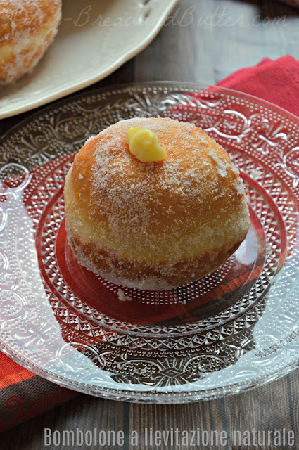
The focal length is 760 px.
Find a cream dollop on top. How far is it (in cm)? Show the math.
Position in the image: (144, 145)
Edge pixels: (127, 129), (162, 160)
Span in the image = sqrt((162 - 127)**2 + (160 - 129)**2) = 47 px
Actual span ~ 2.1 cm
Depth = focal length * actual span / span in the image = 760 * 2.1 / 47 = 34.0 cm
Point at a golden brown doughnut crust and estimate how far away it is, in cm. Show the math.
Position in the image: (155, 206)
Edge pixels: (66, 207), (246, 206)
Span in the image = sqrt((246 - 66)**2 + (207 - 206)**2) = 180 px
Actual span ~ 8.3 cm
Depth = focal length * actual span / span in the image = 760 * 8.3 / 180 = 35.0 cm
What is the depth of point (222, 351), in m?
0.341
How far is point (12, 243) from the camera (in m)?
0.384
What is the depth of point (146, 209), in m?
0.343
